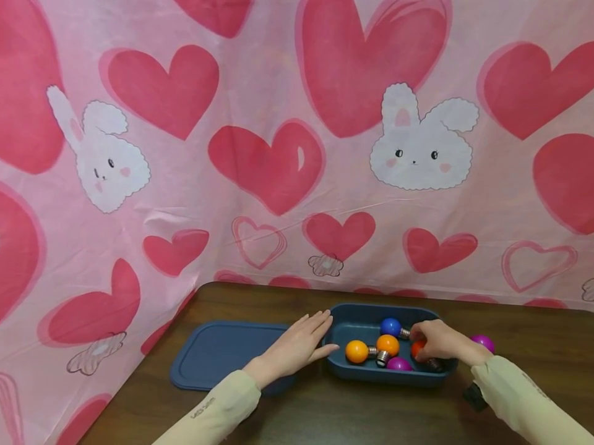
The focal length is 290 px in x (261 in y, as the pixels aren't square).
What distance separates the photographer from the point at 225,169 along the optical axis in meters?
0.59

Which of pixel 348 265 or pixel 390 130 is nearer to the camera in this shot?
pixel 390 130

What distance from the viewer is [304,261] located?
2.318 ft

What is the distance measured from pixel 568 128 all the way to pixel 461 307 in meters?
0.47

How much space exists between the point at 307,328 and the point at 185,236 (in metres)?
0.34

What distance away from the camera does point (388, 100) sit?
46.7cm

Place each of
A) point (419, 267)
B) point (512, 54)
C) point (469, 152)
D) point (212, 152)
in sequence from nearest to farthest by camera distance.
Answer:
point (512, 54) → point (469, 152) → point (212, 152) → point (419, 267)

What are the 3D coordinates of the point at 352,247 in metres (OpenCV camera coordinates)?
(0.128, 0.063, 0.653)

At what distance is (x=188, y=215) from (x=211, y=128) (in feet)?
0.70

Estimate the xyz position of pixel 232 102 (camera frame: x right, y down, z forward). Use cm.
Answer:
(-11.0, -23.2, 50.8)

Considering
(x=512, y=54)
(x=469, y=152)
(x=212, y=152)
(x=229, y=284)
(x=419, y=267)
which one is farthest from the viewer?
(x=229, y=284)

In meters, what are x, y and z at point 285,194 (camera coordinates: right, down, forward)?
(-0.024, -0.065, 0.602)

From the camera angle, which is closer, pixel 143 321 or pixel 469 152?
pixel 469 152

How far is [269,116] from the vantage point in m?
0.54

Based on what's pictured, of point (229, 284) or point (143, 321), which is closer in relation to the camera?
point (143, 321)

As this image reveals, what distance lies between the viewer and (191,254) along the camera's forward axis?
2.242 ft

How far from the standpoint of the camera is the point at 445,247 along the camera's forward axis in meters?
0.58

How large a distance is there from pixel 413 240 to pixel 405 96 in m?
0.32

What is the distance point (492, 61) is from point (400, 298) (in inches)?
22.58

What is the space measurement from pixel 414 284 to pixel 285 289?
344 millimetres

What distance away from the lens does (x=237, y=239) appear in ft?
2.37

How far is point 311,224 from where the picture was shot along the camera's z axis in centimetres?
63.5

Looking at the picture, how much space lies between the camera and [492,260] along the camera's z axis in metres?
0.59
